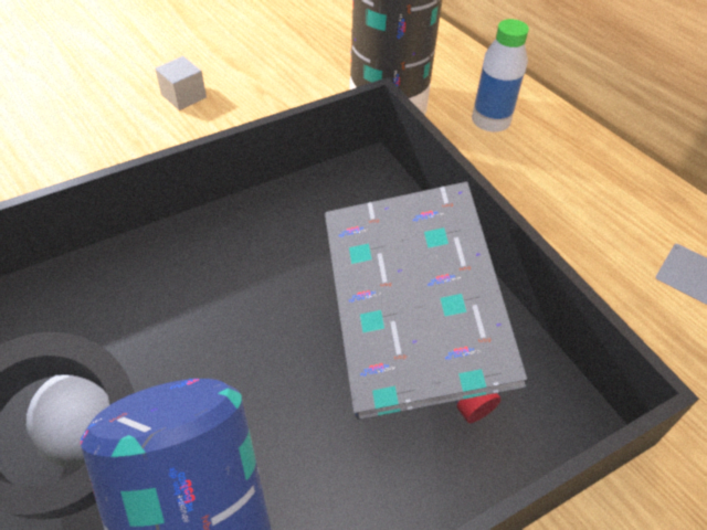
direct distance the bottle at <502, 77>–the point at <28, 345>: 19.6 inches.
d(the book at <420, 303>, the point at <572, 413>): 5.9 inches.
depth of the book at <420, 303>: 18.9 inches.
